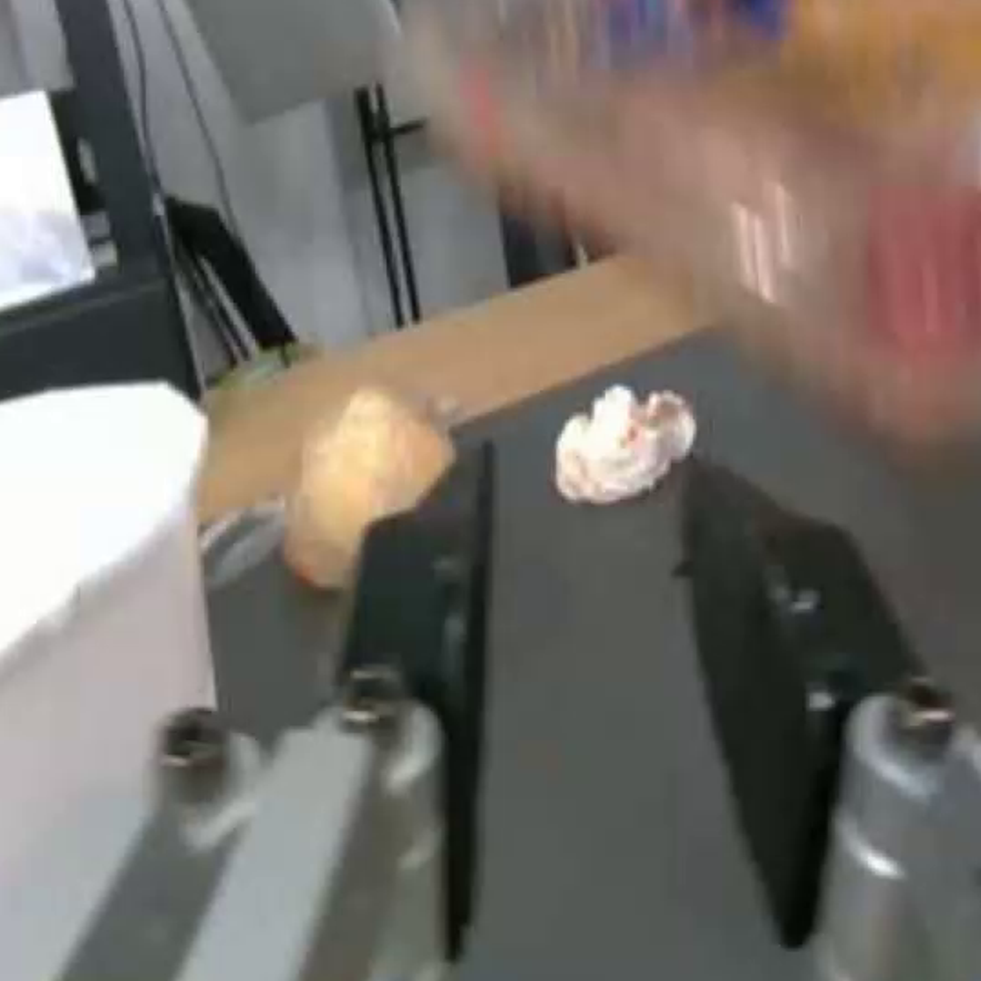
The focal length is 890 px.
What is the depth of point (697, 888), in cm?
22.2
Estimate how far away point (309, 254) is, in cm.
294.2
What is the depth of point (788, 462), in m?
0.403
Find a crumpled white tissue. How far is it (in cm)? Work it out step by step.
Position in the image: (626, 440)
Opposite edges: (555, 444), (693, 444)
Size in the image = 693 − 555 = 138 px
Real size ≈ 6.7 cm
Distance from the camera = focal length × real size ÷ size in the image = 890 × 6.7 ÷ 138 = 43.2 cm
